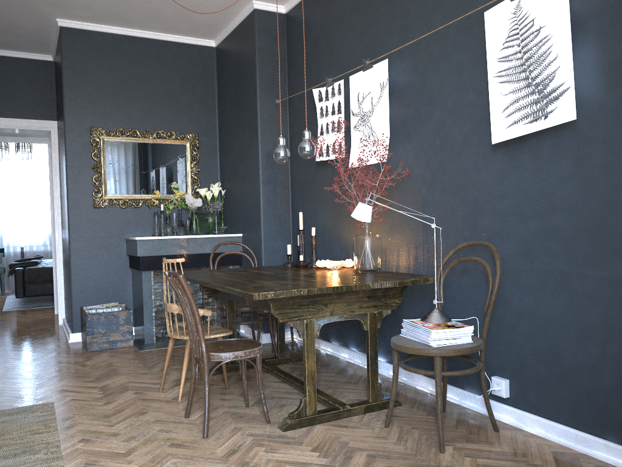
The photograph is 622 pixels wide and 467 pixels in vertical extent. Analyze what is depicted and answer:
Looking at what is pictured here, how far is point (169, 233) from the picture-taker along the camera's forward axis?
5394mm

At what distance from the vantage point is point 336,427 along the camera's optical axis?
2.73 m

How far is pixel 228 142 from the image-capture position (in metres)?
5.48

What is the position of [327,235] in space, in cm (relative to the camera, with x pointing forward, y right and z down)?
(435, 13, -5)

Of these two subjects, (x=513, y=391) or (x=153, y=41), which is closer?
(x=513, y=391)

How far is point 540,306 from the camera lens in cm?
256

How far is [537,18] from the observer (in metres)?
2.40

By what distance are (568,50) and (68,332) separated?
483 centimetres

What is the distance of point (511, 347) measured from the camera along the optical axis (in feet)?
8.94

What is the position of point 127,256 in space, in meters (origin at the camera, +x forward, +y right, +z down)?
(5.31, -1.81, 0.15)

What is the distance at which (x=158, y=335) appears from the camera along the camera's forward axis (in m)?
5.21

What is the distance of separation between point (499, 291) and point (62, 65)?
14.5 feet

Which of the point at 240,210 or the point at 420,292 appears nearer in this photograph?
the point at 420,292

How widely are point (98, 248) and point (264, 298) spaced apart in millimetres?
3296

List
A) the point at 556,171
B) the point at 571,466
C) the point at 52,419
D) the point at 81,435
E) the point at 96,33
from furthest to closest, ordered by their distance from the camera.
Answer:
1. the point at 96,33
2. the point at 52,419
3. the point at 81,435
4. the point at 556,171
5. the point at 571,466

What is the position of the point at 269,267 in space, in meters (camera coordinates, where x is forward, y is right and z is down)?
(4.05, -0.31, 0.19)

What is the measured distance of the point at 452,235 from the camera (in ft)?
10.1

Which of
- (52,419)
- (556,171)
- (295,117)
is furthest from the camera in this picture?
(295,117)

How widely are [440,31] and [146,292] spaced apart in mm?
3296

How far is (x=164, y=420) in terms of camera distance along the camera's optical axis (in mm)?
2896

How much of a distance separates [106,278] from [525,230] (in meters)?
4.01

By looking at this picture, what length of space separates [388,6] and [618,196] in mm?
2027

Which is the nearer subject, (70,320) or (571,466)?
(571,466)
